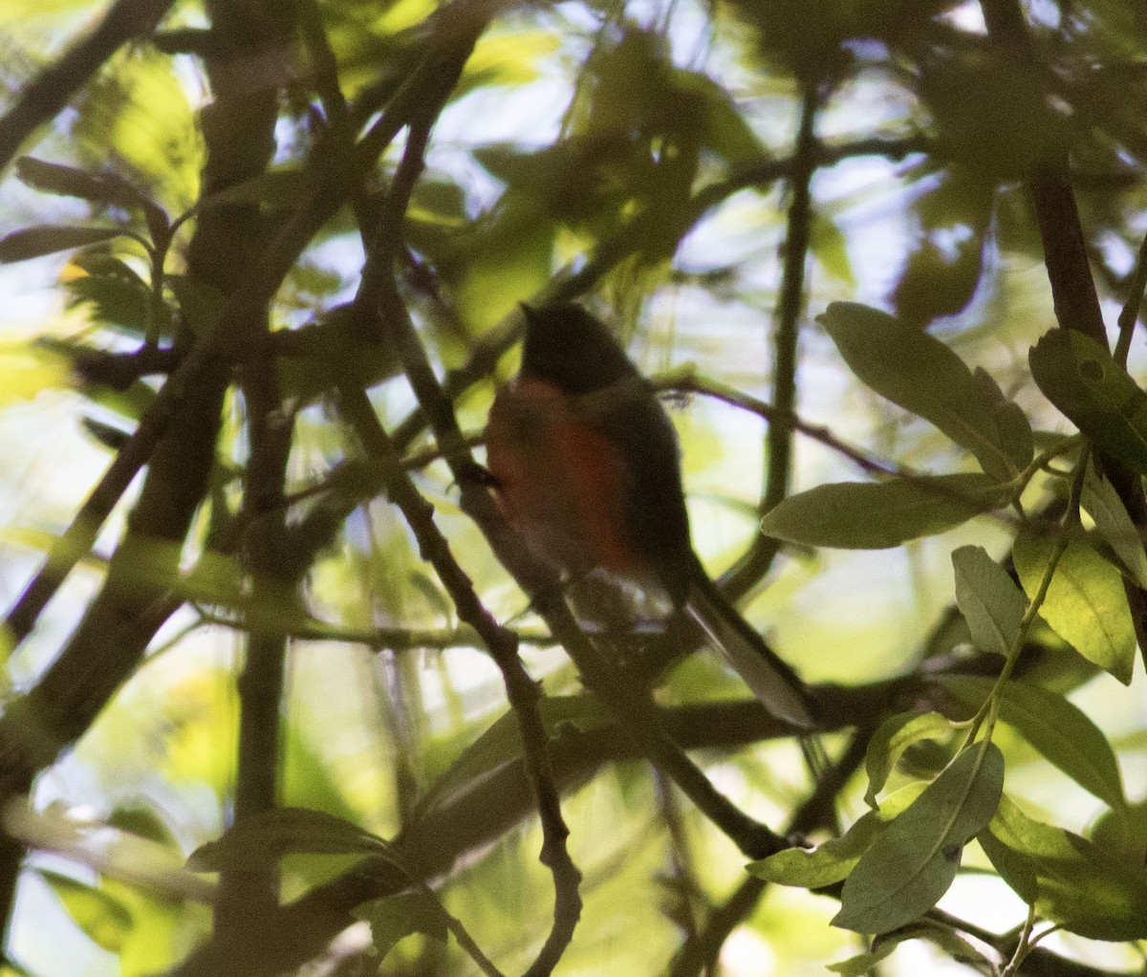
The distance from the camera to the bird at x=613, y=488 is 449 mm.
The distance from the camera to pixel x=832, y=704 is 371 mm.
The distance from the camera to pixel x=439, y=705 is 322 mm.
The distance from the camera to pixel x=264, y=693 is 328 mm.
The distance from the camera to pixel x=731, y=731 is 371 mm.
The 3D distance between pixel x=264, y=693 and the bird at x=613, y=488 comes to 143 mm.
